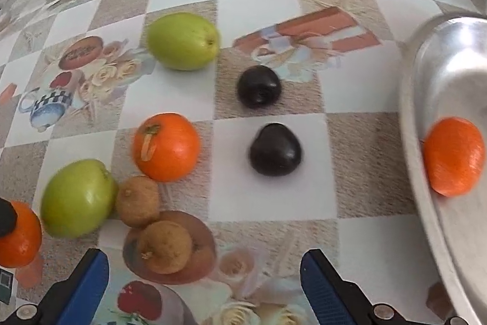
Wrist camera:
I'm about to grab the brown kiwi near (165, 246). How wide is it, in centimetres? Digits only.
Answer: 2.6
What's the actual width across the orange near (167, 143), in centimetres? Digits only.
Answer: 3.4
